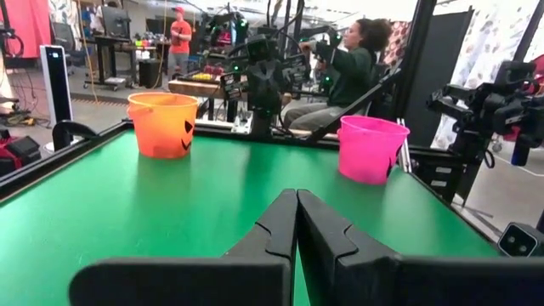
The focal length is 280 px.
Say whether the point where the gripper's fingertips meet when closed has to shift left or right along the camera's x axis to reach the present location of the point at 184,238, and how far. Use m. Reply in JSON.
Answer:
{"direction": "left", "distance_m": 0.125}

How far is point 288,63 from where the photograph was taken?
1.902 feet

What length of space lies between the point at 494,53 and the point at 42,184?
304.5 cm

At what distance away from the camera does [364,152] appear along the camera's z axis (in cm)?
56.3

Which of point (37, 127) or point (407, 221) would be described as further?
point (37, 127)

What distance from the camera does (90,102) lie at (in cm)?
418.3

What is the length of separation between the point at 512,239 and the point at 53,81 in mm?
3154

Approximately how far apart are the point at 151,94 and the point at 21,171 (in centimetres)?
28.3

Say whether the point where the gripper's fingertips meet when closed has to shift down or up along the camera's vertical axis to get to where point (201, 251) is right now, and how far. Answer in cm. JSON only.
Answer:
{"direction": "down", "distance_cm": 9.8}

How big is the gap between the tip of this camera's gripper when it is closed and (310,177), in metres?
0.472

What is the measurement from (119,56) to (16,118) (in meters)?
2.520

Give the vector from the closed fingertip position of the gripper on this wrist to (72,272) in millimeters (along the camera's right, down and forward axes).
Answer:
(-219, 103, 174)

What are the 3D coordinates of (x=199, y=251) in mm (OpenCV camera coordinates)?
(-90, 116, 334)

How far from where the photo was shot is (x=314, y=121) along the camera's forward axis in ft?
7.210

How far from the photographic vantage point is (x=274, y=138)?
758 mm

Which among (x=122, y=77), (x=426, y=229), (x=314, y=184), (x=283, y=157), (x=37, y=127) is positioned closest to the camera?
(x=426, y=229)

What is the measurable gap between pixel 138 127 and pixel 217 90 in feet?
4.010

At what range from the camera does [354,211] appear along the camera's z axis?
46.7cm

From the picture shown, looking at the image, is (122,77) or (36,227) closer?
(36,227)

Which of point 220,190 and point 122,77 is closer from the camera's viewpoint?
point 220,190

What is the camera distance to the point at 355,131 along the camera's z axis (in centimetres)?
55.7

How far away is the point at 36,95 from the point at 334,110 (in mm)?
4252

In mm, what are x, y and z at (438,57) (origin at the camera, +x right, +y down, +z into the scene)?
(1671, -995, 2772)

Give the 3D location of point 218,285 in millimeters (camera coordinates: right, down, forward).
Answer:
(-7, 17, 35)

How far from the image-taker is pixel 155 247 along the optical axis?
1.082 ft

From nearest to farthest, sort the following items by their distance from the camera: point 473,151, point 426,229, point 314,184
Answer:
point 426,229 → point 314,184 → point 473,151

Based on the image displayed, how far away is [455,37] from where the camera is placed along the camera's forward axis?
2.716 meters
